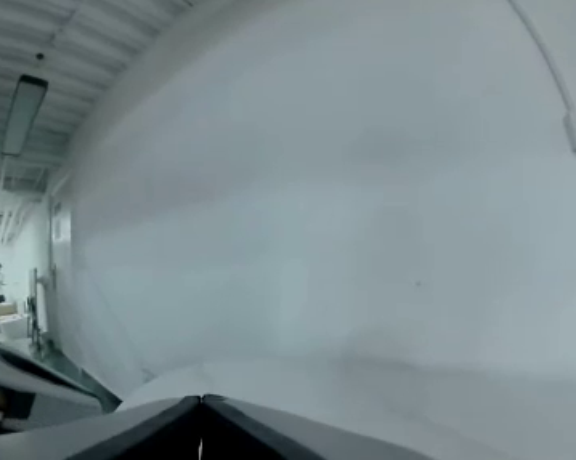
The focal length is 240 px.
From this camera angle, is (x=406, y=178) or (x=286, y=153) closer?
(x=406, y=178)

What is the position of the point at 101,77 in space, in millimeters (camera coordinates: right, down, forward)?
(-1417, -1383, 1518)

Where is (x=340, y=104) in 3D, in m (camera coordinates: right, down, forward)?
(0.180, -0.393, 0.778)

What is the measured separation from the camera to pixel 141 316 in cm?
109.1

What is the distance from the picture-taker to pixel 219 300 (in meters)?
0.88

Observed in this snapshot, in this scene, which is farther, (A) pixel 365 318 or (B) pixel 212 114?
(B) pixel 212 114

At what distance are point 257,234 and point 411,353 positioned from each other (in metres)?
0.59

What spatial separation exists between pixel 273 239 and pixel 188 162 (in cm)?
57.1

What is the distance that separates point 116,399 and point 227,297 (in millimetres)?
1350

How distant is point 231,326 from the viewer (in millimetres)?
843

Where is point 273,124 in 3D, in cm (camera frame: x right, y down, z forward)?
(-3.8, -38.1, 87.6)

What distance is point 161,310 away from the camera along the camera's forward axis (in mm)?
1028

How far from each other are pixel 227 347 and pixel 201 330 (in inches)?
5.75

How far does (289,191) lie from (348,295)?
372 mm

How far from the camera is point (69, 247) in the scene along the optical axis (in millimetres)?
1716

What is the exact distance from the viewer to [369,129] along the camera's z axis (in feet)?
2.41

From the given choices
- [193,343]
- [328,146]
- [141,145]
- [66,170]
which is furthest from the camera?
[66,170]

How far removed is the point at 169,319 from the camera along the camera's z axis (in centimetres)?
99.6

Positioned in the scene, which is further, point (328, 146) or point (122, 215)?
point (122, 215)

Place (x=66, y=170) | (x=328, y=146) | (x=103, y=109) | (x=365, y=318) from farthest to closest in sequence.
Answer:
(x=66, y=170), (x=103, y=109), (x=328, y=146), (x=365, y=318)

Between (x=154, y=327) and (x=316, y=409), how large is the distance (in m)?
0.98

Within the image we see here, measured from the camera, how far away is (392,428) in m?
0.35

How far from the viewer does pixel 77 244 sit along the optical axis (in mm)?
1617
